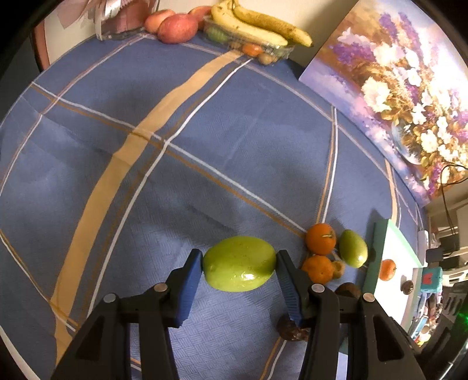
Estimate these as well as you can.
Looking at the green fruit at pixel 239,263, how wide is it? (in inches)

1.8in

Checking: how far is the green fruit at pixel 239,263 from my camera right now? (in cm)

10.1cm

